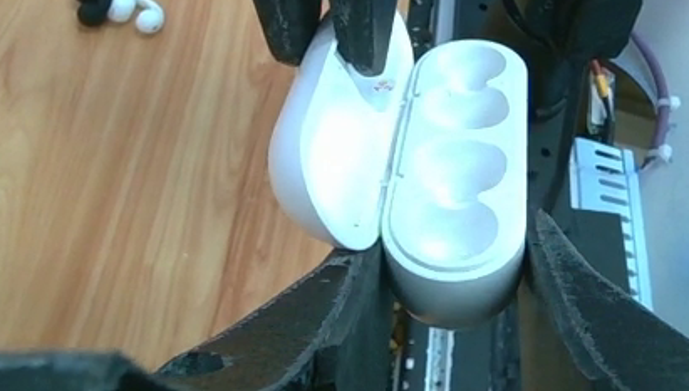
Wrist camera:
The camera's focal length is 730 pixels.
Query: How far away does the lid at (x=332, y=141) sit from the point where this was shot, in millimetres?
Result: roughly 121 millimetres
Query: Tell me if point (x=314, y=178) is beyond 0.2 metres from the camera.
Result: no
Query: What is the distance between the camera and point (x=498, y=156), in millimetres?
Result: roughly 123 millimetres
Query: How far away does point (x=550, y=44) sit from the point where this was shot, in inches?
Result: roughly 13 inches
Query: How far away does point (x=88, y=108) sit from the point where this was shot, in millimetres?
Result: roughly 358 millimetres
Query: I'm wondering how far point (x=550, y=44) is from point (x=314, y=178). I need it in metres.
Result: roughly 0.25 metres
